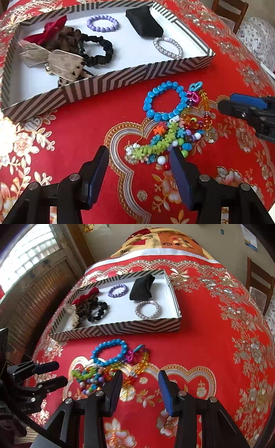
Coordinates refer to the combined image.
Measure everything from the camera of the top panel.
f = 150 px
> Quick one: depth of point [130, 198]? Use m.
0.132 m.
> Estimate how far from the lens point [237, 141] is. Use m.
0.191 m.
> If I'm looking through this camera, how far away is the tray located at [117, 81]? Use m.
0.170 m.
